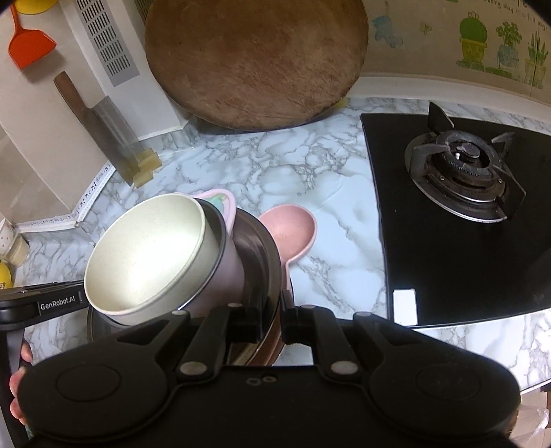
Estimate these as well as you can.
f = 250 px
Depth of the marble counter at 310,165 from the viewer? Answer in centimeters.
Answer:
39.2 cm or so.
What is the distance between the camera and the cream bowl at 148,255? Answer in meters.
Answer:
Close to 0.191 m.
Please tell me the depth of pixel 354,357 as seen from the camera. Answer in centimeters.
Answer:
The depth is 6.1 cm.
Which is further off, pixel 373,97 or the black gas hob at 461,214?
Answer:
Pixel 373,97 is further.
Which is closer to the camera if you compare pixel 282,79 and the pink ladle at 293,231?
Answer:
The pink ladle at 293,231 is closer.
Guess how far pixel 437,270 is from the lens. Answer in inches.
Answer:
Its depth is about 9.3 in.
